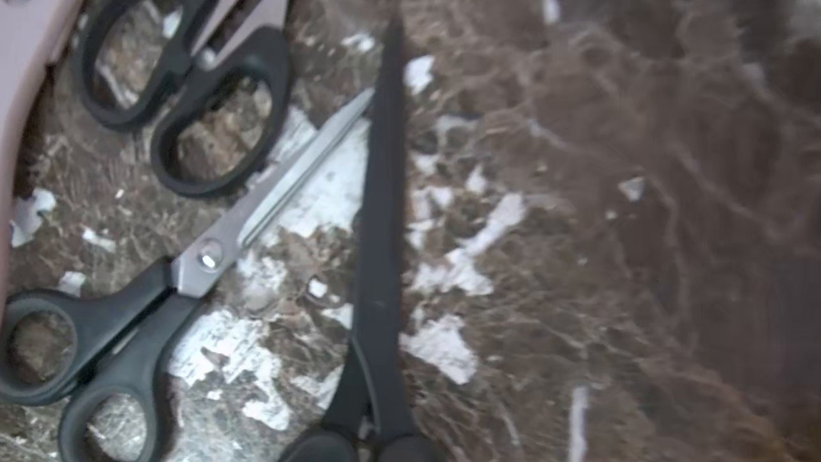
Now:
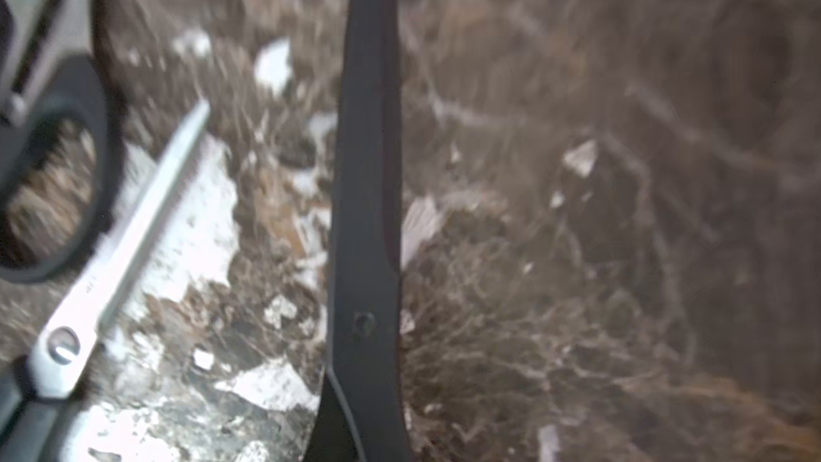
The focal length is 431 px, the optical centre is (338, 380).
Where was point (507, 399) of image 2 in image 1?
[553, 361]
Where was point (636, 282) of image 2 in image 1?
[660, 286]
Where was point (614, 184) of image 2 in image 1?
[652, 211]
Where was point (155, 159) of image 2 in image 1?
[313, 122]
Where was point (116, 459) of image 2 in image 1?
[225, 360]
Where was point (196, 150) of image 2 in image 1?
[352, 121]
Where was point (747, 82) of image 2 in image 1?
[749, 158]
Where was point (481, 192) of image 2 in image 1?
[557, 198]
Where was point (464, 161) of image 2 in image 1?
[548, 173]
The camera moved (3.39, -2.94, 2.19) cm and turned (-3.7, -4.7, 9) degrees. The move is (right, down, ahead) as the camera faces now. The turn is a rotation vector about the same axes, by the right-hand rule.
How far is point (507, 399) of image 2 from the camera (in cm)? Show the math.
In image 1: (553, 361)
Lens distortion: small
Without the rotation = (553, 361) rotated by (3.7, 4.7, -9) degrees = (593, 293)
Shift in y = 293 - 399 = -106 px
Pixels from centre = 293 - 380 = -87 px
Depth = (focal length * move down - pixels from centre * move ahead) / shift = (431 * (-2.94) - (-87) * 2.19) / (-106) = (-1267.14 - (-190.53)) / (-106) = -1076.61 / (-106) = 10.2 cm
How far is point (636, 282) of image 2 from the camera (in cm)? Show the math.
In image 1: (660, 286)
Lens distortion: small
Without the rotation = (660, 286) rotated by (3.7, 4.7, -9) degrees = (703, 192)
Shift in y = 192 - 282 = -90 px
Pixels from centre = 192 - 380 = -188 px
Depth = (focal length * move down - pixels from centre * move ahead) / shift = (431 * (-2.94) - (-188) * 2.19) / (-90) = (-1267.14 - (-411.72)) / (-90) = -855.42 / (-90) = 9.5 cm
